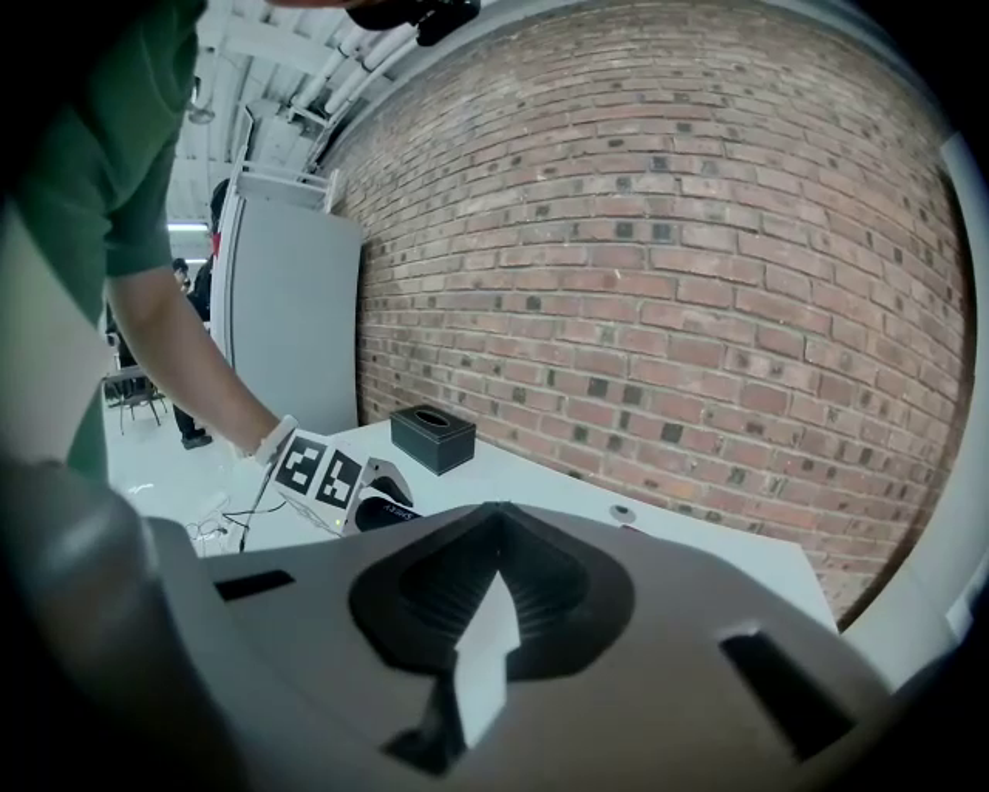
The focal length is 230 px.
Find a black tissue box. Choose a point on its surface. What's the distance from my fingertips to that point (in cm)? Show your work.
Where the fingertips would meet: pixel (484, 500), depth ≈ 10.7 cm
Black tissue box: pixel (431, 435), depth ≈ 49.2 cm
Forward = object depth - fingertip depth = 49.2 - 10.7 = 38.5 cm
Right of the fingertips ≈ -13.8 cm
Down from the fingertips ≈ 4.4 cm
Straight-line distance = sqrt(forward^2 + right^2 + down^2) = sqrt(38.5^2 + (-13.8)^2 + 4.4^2) = 41.1 cm
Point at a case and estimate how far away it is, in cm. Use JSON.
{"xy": [385, 511], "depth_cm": 30.4}
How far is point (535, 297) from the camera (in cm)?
54.8
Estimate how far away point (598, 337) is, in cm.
48.6
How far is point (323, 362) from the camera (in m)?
0.832
